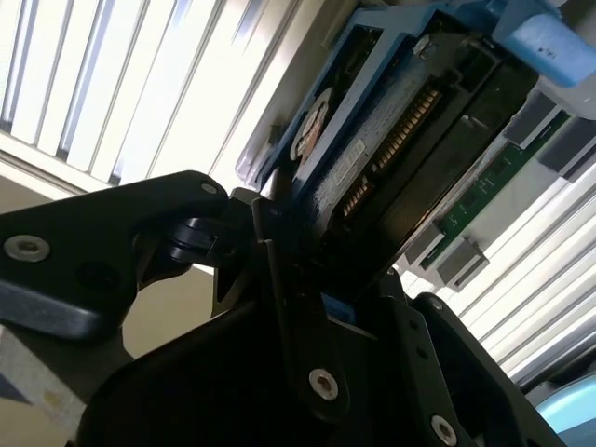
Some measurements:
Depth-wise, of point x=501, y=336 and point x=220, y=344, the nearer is point x=220, y=344.
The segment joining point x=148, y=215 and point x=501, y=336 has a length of 0.373 meters.
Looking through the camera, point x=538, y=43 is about 0.075 meters away.
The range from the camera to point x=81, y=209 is 0.077 meters.
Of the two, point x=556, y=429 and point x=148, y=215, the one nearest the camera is point x=148, y=215.
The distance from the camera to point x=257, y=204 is 0.112 meters.
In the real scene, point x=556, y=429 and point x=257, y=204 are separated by 0.416 meters, point to point.
